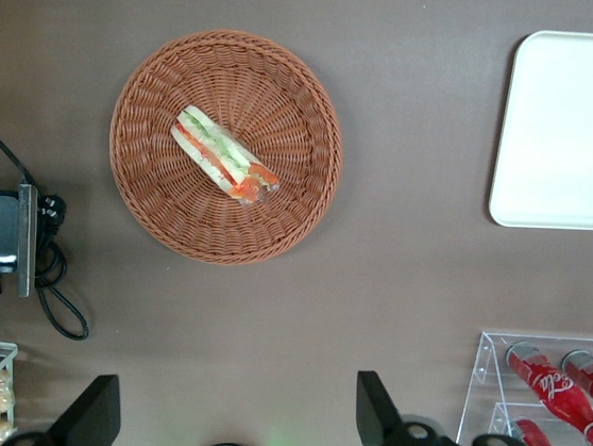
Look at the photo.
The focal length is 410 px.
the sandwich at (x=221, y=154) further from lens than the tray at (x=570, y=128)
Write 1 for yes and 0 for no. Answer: 0
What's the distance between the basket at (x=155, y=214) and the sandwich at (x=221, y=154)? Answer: Straight line: 14.3 cm.
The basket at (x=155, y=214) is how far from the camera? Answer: Its depth is about 55.3 cm.
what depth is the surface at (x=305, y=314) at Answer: About 64.5 cm.
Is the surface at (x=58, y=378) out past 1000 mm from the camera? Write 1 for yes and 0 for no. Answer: 0
